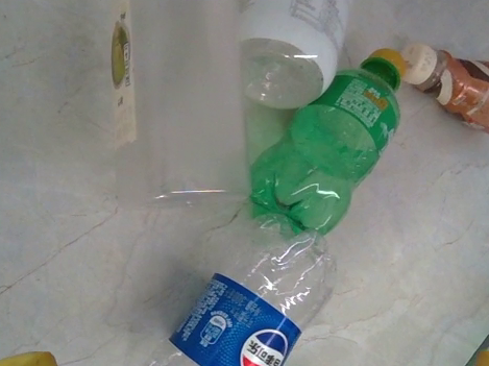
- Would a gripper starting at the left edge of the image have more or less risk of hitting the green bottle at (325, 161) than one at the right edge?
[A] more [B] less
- B
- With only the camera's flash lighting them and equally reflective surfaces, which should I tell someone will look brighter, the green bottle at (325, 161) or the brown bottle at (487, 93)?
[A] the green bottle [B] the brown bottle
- A
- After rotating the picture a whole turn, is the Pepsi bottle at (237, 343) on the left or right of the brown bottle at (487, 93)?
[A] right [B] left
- B
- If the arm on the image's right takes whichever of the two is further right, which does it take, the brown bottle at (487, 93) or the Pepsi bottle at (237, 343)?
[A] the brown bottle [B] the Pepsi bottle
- A
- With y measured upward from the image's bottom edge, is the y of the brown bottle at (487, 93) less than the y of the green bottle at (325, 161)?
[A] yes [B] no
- B
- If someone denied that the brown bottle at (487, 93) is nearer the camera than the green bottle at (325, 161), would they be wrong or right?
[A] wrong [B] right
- B
